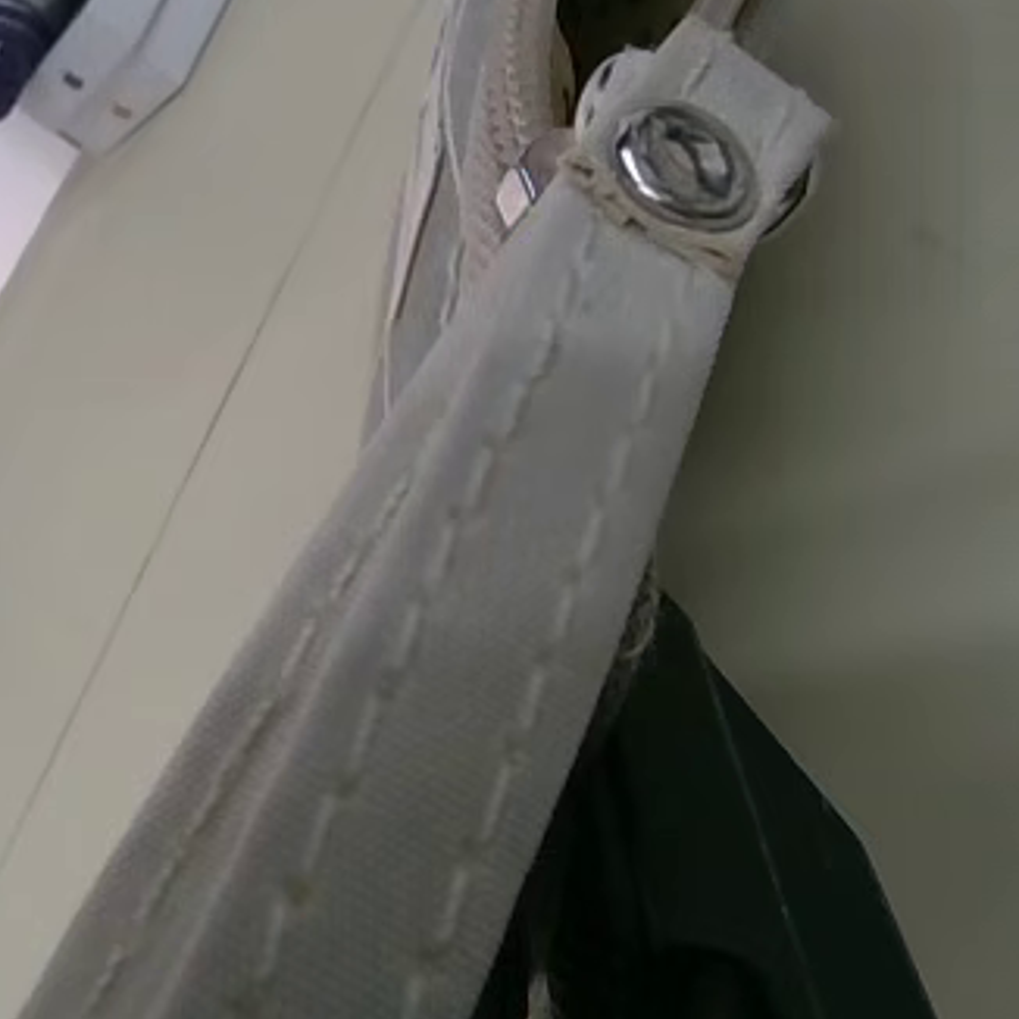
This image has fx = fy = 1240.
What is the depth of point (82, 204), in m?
0.61
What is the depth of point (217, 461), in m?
0.30
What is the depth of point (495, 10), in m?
0.10
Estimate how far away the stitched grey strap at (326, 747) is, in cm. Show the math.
Real span ≈ 1.7 cm
Edges: (220, 685), (525, 863)
Span in the image = √((525 - 220)² + (863 - 685)²) = 353 px
Depth = focal length × real span / span in the image = 1240 × 1.7 / 353 = 6.0 cm
